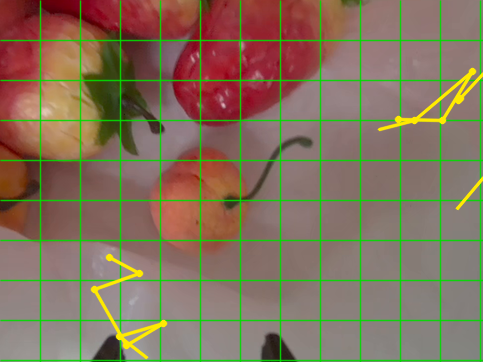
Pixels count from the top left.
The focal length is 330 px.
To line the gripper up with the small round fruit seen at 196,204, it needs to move 0.003 meters right.
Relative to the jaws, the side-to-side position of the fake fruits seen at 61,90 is 0.047 meters left.
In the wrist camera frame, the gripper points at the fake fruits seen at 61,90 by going up.
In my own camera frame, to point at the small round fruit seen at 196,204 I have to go up.
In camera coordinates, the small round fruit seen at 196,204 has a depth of 0.137 meters.
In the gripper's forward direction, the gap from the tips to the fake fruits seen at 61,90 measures 0.061 meters.
